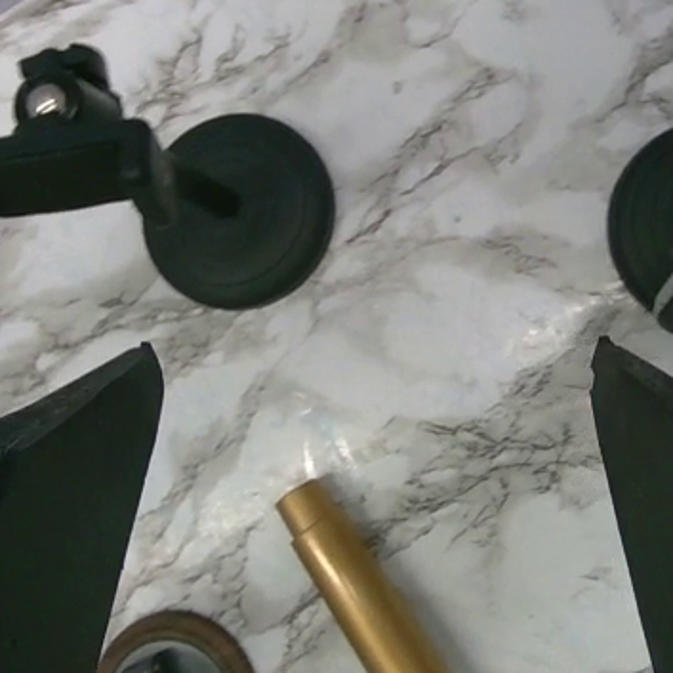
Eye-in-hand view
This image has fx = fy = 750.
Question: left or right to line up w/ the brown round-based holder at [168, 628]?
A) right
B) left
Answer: B

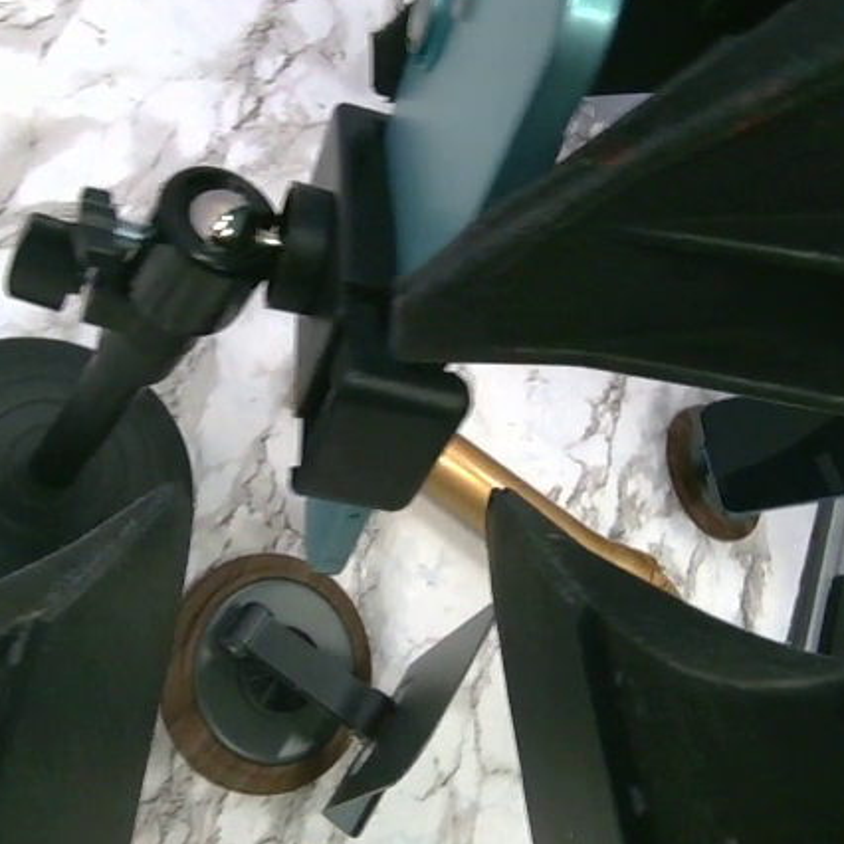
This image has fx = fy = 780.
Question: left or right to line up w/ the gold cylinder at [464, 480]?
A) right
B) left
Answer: A

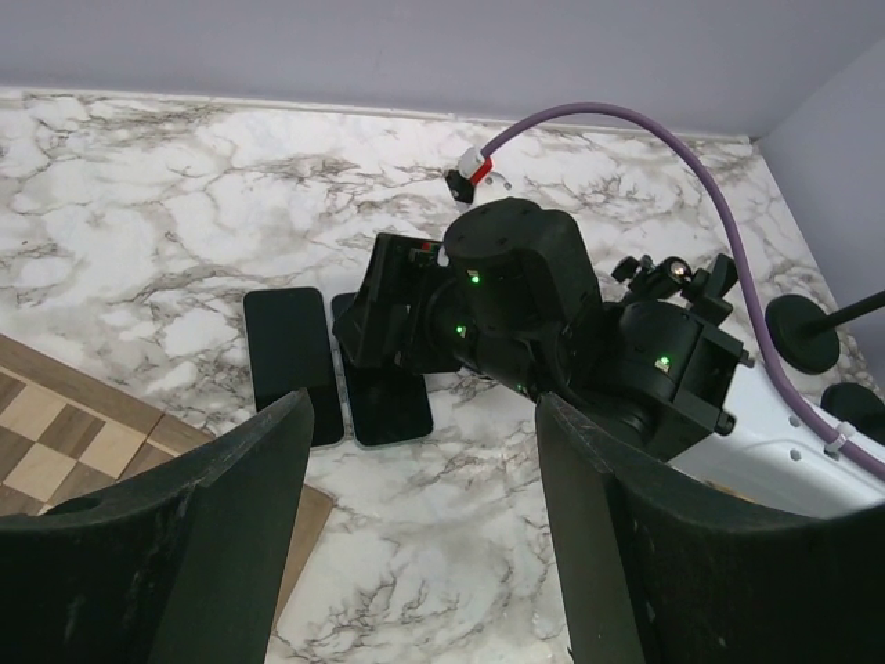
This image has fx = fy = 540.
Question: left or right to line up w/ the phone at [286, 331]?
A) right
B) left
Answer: B

